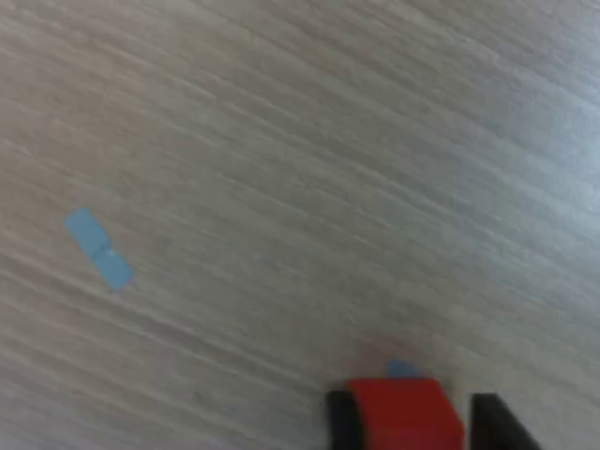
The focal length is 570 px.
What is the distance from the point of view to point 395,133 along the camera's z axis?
0.155 metres

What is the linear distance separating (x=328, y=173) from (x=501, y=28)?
0.059 metres

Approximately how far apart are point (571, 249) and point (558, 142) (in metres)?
0.031

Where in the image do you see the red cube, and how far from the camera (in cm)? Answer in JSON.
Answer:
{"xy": [405, 414], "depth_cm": 14.6}

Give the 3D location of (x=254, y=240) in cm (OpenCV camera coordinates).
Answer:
(-1.2, 0.4, 15.8)

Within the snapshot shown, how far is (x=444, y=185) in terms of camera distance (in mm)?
159

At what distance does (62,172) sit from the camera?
15.2 centimetres

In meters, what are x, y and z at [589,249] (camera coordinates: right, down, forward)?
(0.082, 0.007, 0.165)

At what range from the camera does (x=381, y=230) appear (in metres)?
0.160

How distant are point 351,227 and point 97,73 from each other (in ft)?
0.255

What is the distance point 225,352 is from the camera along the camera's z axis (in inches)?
6.45

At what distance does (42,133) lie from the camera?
150mm

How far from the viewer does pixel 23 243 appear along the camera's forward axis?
6.10 inches

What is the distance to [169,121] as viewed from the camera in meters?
0.151
